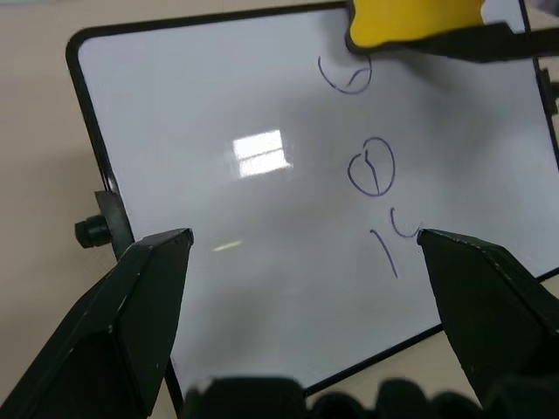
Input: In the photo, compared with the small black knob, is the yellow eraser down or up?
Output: up
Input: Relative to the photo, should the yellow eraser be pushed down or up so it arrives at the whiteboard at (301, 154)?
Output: down
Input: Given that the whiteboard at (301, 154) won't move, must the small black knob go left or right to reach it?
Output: right
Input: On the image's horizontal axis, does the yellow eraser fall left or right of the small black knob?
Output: right
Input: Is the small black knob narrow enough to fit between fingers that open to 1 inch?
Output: yes
